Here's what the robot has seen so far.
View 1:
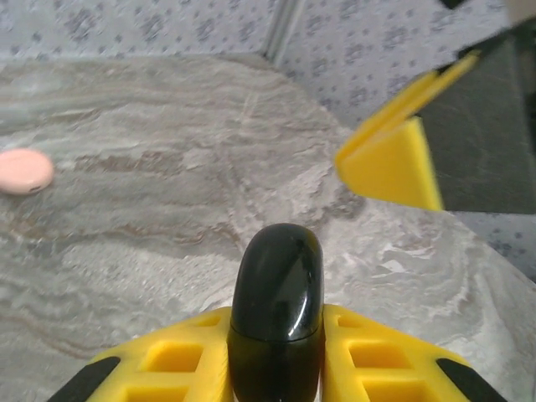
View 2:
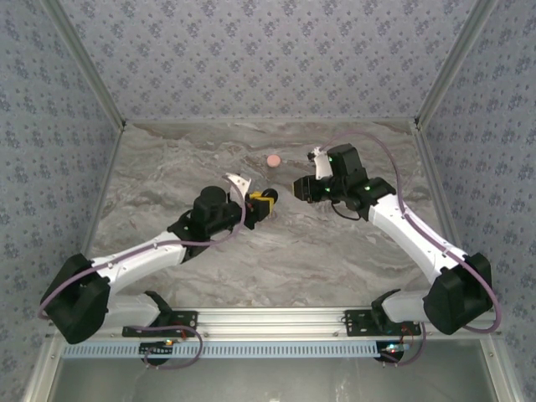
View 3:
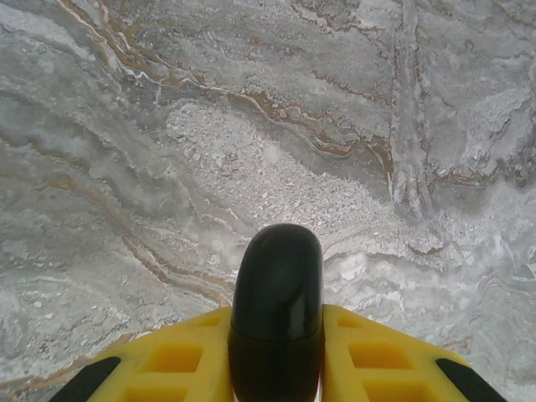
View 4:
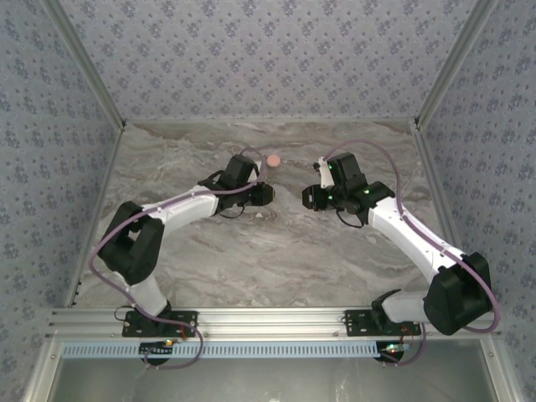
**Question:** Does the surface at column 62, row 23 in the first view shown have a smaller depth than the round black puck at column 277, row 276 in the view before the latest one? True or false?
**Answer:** false

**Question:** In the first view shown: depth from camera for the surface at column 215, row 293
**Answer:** approximately 30.9 cm

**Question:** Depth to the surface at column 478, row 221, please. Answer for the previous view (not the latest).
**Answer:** approximately 28.8 cm

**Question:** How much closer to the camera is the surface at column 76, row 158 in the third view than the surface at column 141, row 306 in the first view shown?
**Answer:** 11.8 cm

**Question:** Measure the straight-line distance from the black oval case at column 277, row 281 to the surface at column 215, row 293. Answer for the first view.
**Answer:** approximately 25.7 cm

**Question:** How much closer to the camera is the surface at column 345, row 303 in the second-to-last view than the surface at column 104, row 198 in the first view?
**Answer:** 11.7 cm

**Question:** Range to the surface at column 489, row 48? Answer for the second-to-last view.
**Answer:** approximately 33.1 cm

